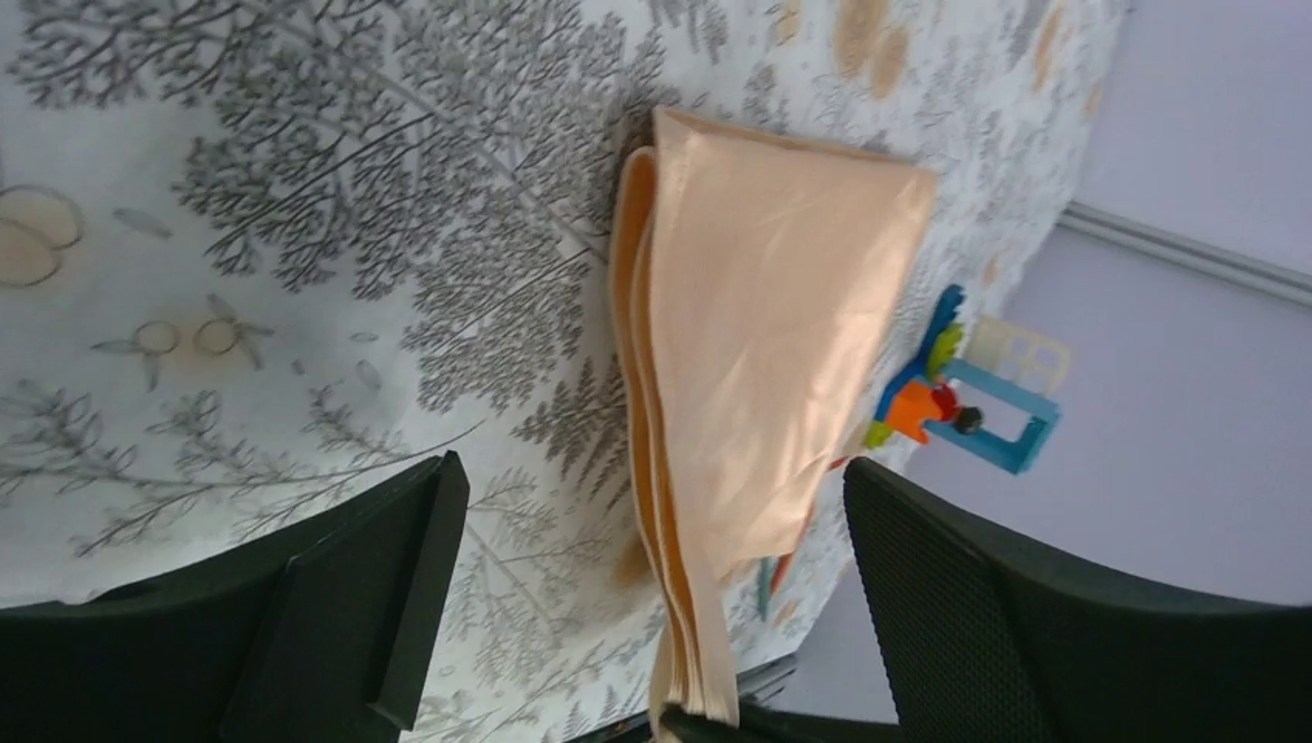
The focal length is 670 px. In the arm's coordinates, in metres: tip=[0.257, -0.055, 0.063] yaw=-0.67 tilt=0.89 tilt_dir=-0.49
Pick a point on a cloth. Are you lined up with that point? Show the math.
Cloth: pixel (307, 177)
Where the gripper would land if lowered straight down: (494, 363)
Gap right in the picture ~ -0.030 m
Gap up in the picture ~ 0.062 m
Picture right, in the arm's axes = (cos(yaw), sin(yaw)) = (cos(-0.67), sin(-0.67)) = (0.784, -0.621)
Picture up, in the arm's axes = (-sin(yaw), cos(yaw)) = (0.621, 0.784)
Move = gap right * picture right + gap up * picture up = -0.030 * (0.784, -0.621) + 0.062 * (0.621, 0.784) = (0.015, 0.067) m
Goal = tip + move = (0.257, -0.055) + (0.015, 0.067) = (0.272, 0.012) m
Length of the move = sqrt(0.015**2 + 0.067**2) = 0.069 m
Lined up (within 0.02 m)? 0.069 >= 0.02, so no
